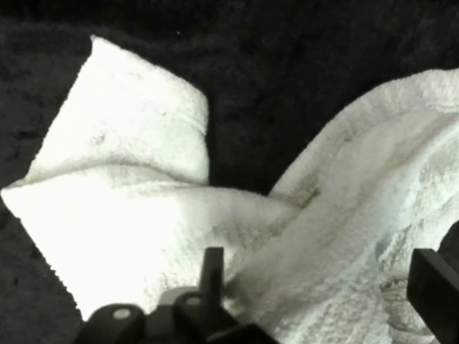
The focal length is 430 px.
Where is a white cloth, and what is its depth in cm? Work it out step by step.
Position in the image: (126, 230)
Endpoints: (12, 183), (457, 221)
Size in pixels = √((457 - 12)² + (221 - 183)²) = 447 px
Real size ≈ 19.8 cm
Distance = focal length · real size / size in pixels = 430 · 19.8 / 447 = 19.0 cm
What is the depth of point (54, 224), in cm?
18.2
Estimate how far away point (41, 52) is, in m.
0.176
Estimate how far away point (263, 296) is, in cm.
13.7
